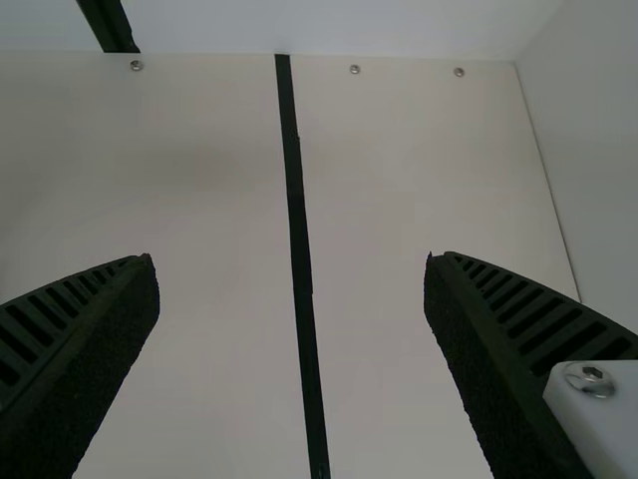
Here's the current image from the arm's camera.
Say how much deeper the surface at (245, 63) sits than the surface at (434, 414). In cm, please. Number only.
9.0
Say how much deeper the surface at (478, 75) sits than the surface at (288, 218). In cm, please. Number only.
9.9
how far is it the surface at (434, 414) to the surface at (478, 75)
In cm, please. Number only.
42.1
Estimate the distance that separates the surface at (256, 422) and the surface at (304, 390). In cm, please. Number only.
5.1
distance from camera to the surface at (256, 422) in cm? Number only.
35.2
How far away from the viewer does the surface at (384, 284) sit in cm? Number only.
40.9
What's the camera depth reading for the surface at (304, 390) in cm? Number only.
36.6
